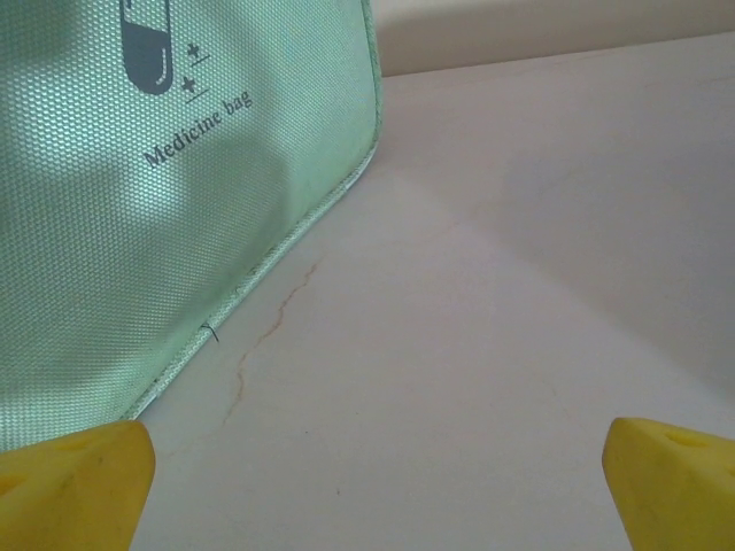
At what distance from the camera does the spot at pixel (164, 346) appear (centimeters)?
19.7
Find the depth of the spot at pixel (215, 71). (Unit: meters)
0.181
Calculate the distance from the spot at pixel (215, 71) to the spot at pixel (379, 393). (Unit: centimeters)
14.6
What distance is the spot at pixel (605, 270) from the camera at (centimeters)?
20.7
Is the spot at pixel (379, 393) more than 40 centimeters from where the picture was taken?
no
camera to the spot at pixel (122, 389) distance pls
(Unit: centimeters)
18.4
